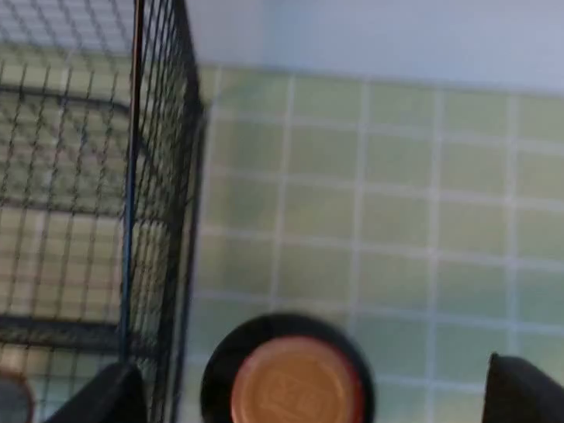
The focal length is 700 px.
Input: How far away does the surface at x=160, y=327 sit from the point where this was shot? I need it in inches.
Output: approximately 14.6 inches
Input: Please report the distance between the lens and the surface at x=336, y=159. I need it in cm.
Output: approximately 44.7 centimeters
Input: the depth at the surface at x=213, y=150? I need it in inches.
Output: approximately 17.6 inches
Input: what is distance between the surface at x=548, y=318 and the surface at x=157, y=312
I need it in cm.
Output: approximately 23.1 centimeters
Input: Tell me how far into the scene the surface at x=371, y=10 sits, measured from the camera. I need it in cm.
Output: approximately 37.9 centimeters
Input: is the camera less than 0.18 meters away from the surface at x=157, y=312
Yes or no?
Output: no
